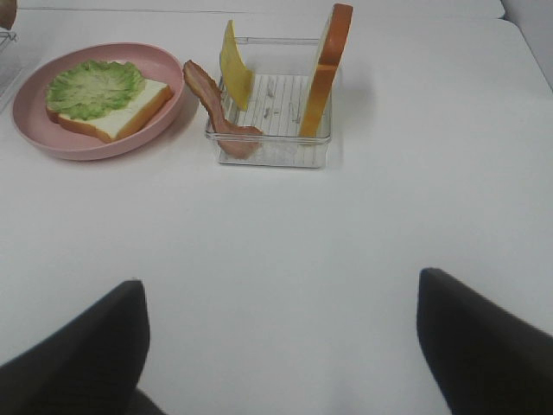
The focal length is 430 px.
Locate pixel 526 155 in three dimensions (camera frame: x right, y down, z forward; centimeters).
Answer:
(27.5, -4.0, 48.0)

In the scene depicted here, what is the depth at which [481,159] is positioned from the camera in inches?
18.80

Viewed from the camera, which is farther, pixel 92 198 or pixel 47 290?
pixel 92 198

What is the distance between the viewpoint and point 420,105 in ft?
1.764

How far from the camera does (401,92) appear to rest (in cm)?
55.7

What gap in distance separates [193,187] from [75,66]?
0.892 feet

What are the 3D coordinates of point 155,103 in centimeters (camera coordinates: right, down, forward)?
(-14.7, -10.7, 52.7)

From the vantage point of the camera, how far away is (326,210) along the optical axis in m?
0.438

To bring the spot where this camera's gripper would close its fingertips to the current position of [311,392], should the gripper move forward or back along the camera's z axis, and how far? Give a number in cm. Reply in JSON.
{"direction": "forward", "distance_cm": 20.7}

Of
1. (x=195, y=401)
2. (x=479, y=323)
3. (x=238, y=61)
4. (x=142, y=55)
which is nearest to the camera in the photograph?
(x=479, y=323)

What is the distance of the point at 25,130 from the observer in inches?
19.63

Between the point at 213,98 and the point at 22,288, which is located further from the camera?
the point at 213,98

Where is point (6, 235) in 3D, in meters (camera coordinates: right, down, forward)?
(-0.266, 0.044, 0.430)

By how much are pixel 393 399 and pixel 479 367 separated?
0.868 ft

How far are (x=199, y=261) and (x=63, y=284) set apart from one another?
0.399 ft

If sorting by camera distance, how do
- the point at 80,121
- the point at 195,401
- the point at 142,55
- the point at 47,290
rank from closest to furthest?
the point at 195,401, the point at 47,290, the point at 80,121, the point at 142,55

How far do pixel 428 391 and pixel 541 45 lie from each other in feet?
1.620

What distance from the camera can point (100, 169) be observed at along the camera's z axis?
1.591 feet

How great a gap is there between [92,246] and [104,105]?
18.3cm

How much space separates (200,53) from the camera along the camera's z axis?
627 millimetres

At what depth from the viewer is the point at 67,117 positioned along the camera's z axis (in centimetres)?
50.5

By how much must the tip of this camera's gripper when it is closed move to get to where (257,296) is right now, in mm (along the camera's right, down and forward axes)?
(-16, 61, 259)

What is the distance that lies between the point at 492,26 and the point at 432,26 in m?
0.087

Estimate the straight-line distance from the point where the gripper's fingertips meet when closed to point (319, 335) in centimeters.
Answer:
25.3

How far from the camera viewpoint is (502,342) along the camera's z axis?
8.1 cm

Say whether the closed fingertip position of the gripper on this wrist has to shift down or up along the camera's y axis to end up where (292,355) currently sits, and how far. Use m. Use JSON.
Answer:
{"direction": "down", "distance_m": 0.100}
